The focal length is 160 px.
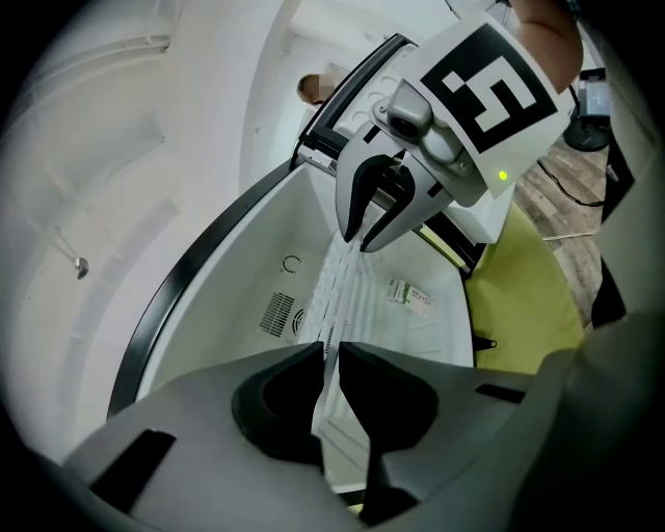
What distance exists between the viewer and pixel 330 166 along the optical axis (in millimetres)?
232

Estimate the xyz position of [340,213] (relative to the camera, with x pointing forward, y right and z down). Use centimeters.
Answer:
(15.0, 0.7, -5.1)

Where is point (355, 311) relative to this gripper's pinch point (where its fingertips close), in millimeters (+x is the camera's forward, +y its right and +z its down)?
(279, 50, 63)

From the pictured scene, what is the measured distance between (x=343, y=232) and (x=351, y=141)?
8.4cm

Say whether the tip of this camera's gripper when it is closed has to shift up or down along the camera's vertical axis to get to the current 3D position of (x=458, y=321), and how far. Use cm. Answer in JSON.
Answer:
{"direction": "down", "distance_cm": 6.6}

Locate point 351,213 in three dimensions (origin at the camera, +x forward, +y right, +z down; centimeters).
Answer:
(14.4, 1.7, -5.0)

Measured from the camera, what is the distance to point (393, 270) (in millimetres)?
373

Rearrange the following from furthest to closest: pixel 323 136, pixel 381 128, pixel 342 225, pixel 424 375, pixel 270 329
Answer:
pixel 270 329 → pixel 323 136 → pixel 342 225 → pixel 381 128 → pixel 424 375

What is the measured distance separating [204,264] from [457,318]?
0.425 meters

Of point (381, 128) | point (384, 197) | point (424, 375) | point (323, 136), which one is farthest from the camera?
point (384, 197)

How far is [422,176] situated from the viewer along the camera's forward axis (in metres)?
0.100

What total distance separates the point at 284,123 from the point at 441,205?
307.2 centimetres

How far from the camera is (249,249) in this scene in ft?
0.580

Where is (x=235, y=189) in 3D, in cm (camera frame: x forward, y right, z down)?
(174.6, -128.2, -99.8)

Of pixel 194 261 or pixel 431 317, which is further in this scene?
pixel 431 317

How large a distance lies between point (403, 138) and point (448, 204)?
0.197 feet

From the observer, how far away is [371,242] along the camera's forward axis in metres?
0.152

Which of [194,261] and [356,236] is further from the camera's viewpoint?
[356,236]

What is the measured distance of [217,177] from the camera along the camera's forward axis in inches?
62.74

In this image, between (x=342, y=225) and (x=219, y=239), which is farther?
(x=342, y=225)

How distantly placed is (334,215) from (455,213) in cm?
23.6

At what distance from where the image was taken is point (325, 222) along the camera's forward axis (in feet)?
1.031

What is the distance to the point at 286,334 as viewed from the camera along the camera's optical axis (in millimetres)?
295

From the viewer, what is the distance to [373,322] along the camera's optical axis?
15.54 inches

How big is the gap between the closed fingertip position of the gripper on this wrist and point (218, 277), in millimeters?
122

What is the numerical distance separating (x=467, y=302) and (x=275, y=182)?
42.7 centimetres

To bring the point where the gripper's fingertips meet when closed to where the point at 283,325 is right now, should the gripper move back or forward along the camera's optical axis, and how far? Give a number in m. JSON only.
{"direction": "forward", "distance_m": 0.190}
